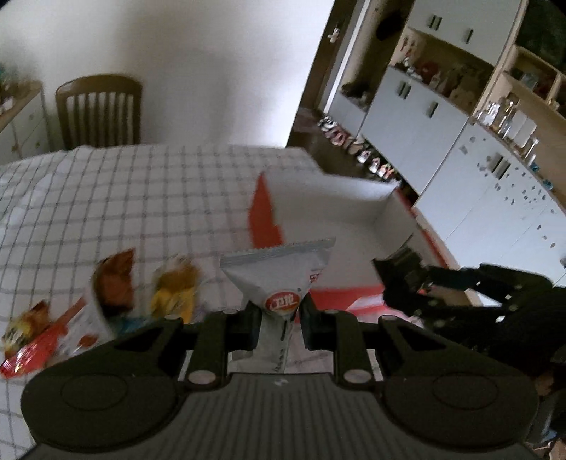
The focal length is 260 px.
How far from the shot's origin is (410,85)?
180.7 cm

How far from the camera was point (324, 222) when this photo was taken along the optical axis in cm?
52.5

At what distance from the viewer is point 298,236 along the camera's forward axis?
479 millimetres

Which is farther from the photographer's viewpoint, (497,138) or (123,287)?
(497,138)

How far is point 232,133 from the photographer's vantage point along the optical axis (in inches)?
50.63

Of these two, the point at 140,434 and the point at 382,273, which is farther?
the point at 382,273

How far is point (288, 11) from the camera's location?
2.783 feet

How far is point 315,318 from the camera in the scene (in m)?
0.10

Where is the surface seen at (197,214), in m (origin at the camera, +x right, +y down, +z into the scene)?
(-0.147, -0.037, 0.453)

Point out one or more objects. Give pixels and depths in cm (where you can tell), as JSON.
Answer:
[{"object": "yellow packet", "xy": [175, 290]}, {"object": "brown packet", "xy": [119, 280], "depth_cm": 27.9}, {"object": "red logo", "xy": [282, 302], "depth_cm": 11.7}, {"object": "red-orange packet", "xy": [32, 343]}]

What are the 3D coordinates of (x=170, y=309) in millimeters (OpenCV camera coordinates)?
(-130, 87, 287)

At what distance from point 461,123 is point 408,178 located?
2.285 feet

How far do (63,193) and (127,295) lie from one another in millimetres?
320

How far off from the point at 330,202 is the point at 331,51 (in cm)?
291.0

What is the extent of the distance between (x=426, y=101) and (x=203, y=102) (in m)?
1.73

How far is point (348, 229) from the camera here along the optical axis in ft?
1.74

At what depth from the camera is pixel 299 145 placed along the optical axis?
2.37m

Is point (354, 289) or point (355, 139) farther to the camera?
point (355, 139)
